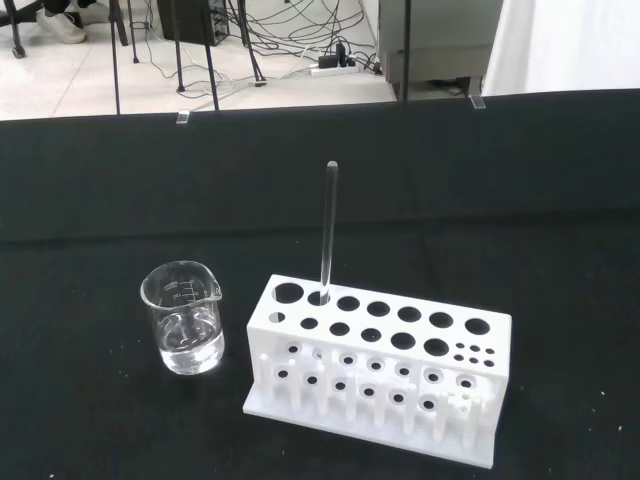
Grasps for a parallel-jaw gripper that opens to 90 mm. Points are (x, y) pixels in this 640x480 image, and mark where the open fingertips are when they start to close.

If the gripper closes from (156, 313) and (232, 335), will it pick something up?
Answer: No

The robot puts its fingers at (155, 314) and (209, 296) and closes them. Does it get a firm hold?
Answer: No

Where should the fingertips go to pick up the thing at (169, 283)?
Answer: [[136, 317], [229, 292]]

